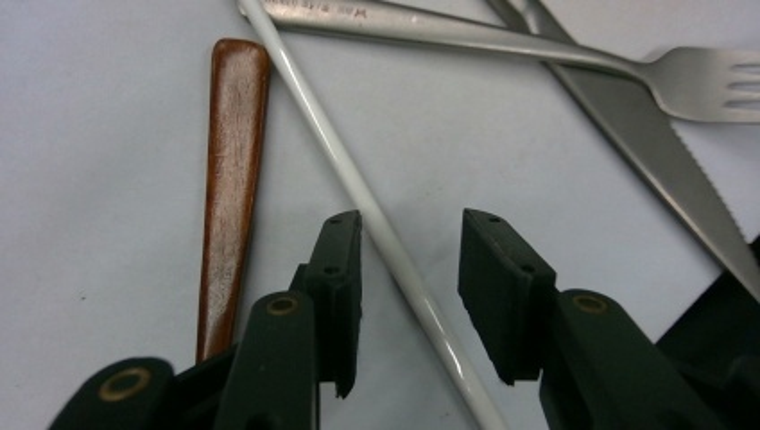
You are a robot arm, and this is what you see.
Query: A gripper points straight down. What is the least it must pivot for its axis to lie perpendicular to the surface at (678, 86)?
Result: 8 deg
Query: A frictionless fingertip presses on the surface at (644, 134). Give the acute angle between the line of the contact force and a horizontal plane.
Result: 89 deg
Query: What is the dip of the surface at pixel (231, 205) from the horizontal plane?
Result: 0 deg
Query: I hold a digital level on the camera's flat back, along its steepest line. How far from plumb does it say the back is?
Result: 83 deg
